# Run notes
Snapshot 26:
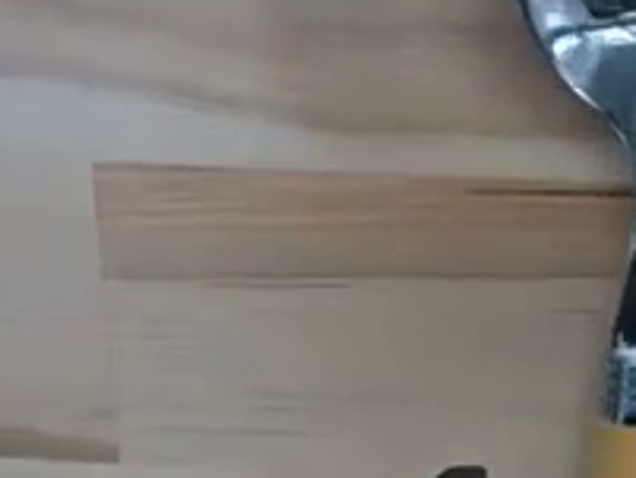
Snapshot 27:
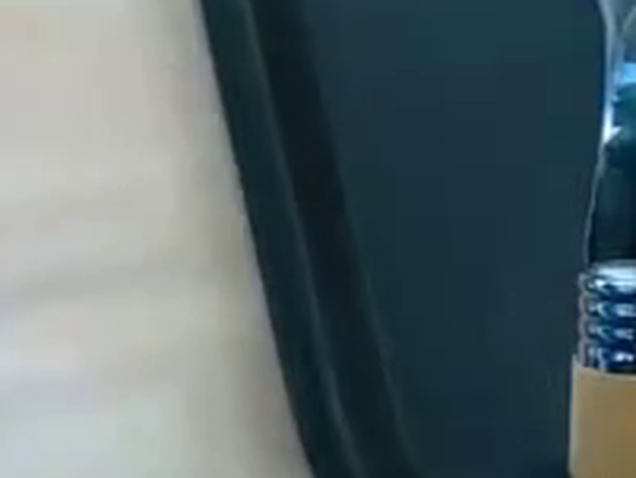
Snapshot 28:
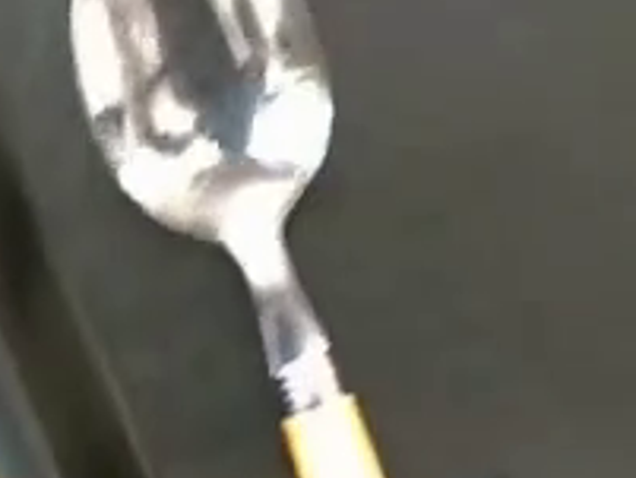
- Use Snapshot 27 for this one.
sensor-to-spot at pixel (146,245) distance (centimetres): 23.1
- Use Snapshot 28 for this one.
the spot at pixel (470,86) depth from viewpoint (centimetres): 21.8
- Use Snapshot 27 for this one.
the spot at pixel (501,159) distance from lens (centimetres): 23.1
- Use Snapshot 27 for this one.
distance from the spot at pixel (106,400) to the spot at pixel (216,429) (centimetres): 2.3
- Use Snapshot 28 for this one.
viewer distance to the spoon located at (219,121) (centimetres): 20.2
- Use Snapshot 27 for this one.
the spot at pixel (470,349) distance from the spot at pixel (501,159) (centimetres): 4.4
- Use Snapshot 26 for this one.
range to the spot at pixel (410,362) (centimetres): 14.0
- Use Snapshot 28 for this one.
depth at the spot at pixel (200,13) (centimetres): 20.7
